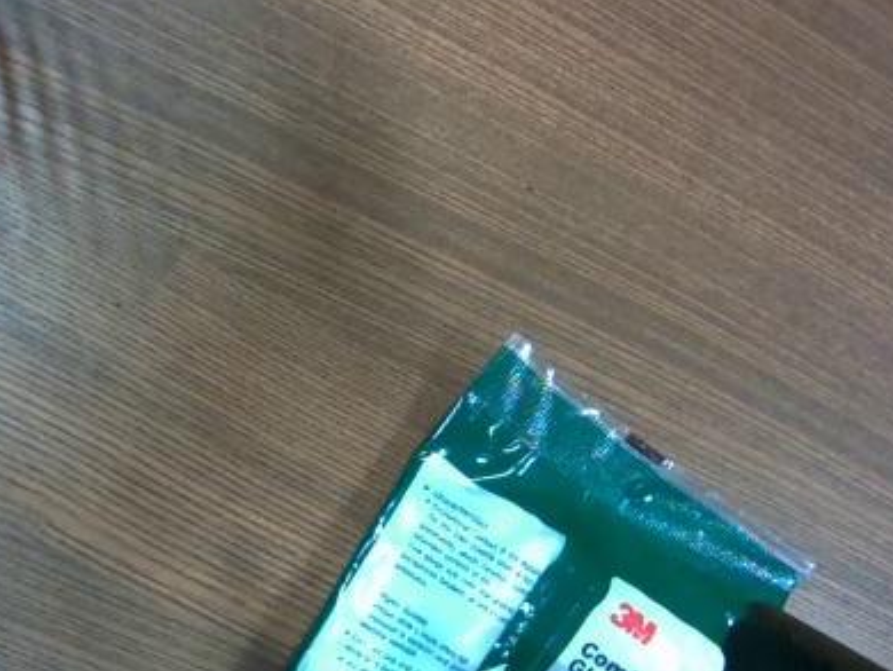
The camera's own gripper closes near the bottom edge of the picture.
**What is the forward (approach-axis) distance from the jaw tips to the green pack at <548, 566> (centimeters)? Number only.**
11.6

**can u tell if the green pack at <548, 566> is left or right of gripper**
right

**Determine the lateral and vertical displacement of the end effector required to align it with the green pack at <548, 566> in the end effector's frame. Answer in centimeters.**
right by 6.6; down by 8.2

